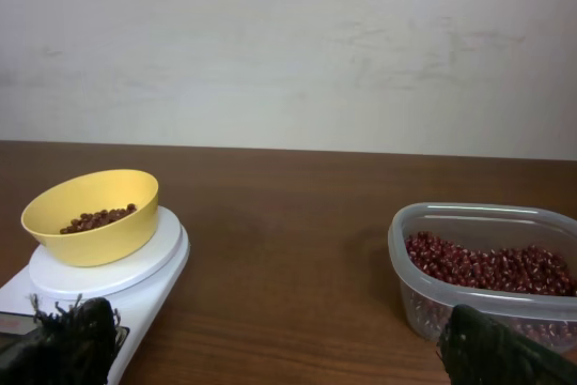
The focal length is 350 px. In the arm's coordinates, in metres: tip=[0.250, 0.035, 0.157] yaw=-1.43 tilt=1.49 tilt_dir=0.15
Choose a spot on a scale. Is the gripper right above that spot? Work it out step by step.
Scale: at (133, 281)
Going straight down, the gripper lands: below the image
Offset right in the image ≈ -0.140 m
Offset up in the image ≈ 0.160 m
Image right, in the arm's axes = (cos(yaw), sin(yaw)) = (cos(-1.43), sin(-1.43)) = (0.140, -0.990)
Image up, in the arm's axes = (-sin(yaw), cos(yaw)) = (0.990, 0.140)
Move = offset right × image right + offset up × image up = -0.140 × (0.140, -0.990) + 0.160 × (0.990, 0.140) = (0.139, 0.161) m
Goal = tip + move = (0.250, 0.035) + (0.139, 0.161) = (0.389, 0.196) m
Distance to move = √(0.139² + 0.161²) = 0.213 m
Lined up (within 0.02 m)? 0.213 ≥ 0.02, so no
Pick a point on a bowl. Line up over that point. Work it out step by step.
Bowl: at (111, 188)
Going straight down, the gripper lands: below the image
Offset right in the image ≈ -0.196 m
Offset up in the image ≈ 0.266 m
Image right, in the arm's axes = (cos(yaw), sin(yaw)) = (cos(-1.43), sin(-1.43)) = (0.140, -0.990)
Image up, in the arm's axes = (-sin(yaw), cos(yaw)) = (0.990, 0.140)
Move = offset right × image right + offset up × image up = -0.196 × (0.140, -0.990) + 0.266 × (0.990, 0.140) = (0.236, 0.231) m
Goal = tip + move = (0.250, 0.035) + (0.236, 0.231) = (0.486, 0.266) m
Distance to move = √(0.236² + 0.231²) = 0.330 m
Already lined up (within 0.02 m)? 0.330 ≥ 0.02, so no
